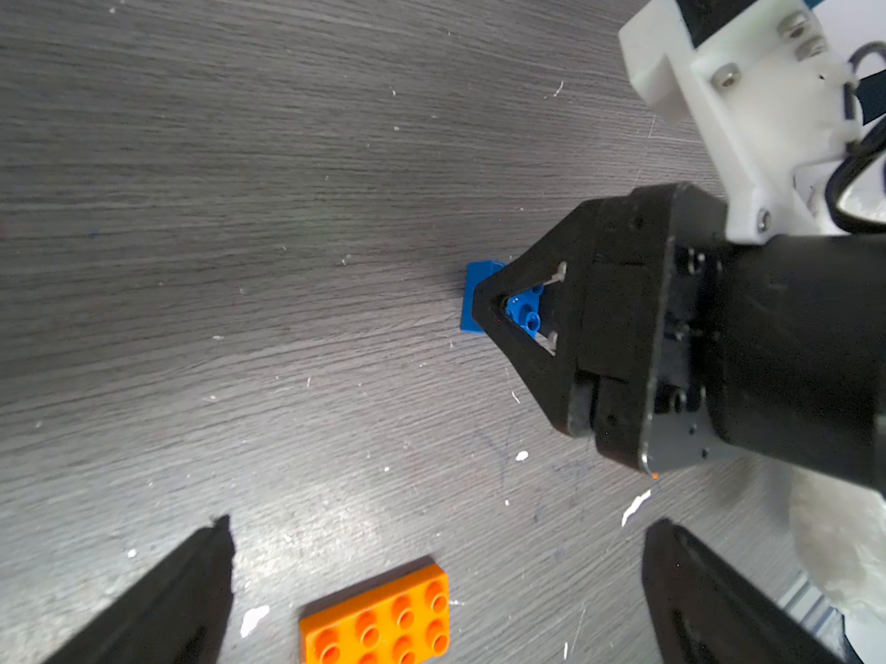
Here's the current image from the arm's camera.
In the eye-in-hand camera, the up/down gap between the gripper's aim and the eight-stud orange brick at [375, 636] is 10.2 cm down.
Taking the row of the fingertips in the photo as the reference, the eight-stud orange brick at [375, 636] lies below it.
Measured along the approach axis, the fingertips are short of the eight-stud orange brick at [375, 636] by 3.9 cm.
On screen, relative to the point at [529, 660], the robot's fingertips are higher.
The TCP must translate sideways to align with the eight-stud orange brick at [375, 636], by 2.1 cm to the left.
